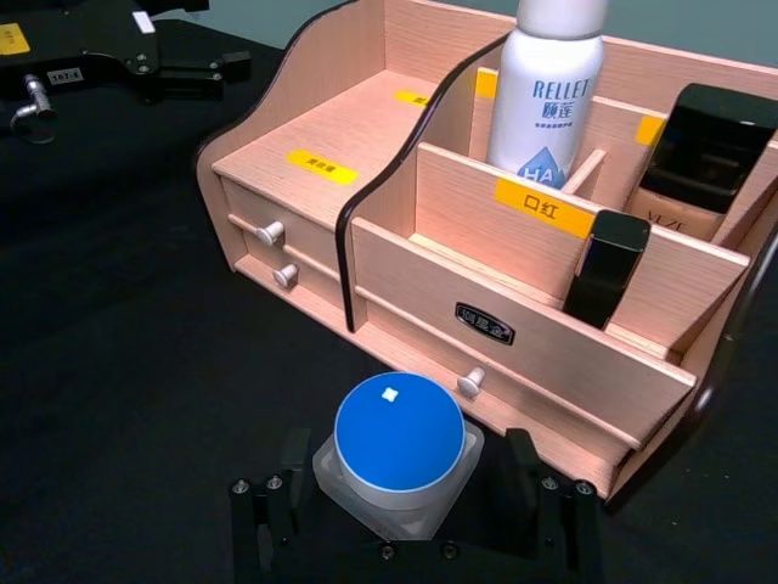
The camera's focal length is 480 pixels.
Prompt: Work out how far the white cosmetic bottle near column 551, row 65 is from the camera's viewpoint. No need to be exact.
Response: 19 cm

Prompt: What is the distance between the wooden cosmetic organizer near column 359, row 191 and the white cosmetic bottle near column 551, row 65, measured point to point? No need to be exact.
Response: 10 cm

